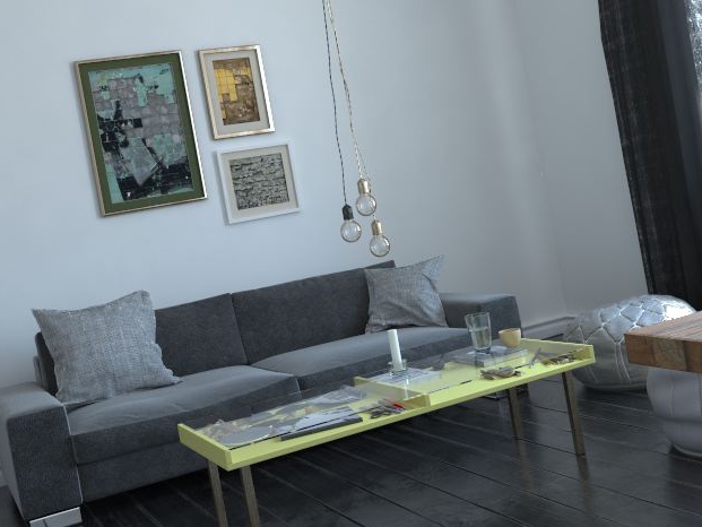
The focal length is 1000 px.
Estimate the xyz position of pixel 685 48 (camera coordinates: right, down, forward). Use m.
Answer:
(1.66, -1.06, 4.77)

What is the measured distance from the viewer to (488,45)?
6.18 m

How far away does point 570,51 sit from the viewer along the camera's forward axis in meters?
5.81

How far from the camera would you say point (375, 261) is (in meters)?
5.86

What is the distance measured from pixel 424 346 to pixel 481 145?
1.92 meters

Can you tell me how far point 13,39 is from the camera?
5100 millimetres

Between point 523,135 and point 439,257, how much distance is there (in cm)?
143

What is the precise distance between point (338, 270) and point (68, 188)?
5.06 ft

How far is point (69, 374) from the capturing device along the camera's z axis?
179 inches

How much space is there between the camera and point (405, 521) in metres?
3.34

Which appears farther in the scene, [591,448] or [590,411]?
[590,411]

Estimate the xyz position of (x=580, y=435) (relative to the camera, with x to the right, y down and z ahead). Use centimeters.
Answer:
(85, 64, 368)

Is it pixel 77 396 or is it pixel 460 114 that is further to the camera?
pixel 460 114

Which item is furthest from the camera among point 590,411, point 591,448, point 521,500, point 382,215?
point 382,215

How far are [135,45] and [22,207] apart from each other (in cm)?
103

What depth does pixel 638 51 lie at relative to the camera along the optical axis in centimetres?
506

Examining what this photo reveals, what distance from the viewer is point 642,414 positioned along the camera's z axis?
13.4 ft

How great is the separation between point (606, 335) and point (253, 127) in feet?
7.54

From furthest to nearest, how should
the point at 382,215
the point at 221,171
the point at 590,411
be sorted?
the point at 382,215 > the point at 221,171 > the point at 590,411

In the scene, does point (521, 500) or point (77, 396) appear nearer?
point (521, 500)

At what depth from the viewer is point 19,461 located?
3998mm

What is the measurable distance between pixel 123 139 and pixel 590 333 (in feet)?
8.55

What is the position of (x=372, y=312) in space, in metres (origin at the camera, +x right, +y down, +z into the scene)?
(0.12, 0.26, 5.26)
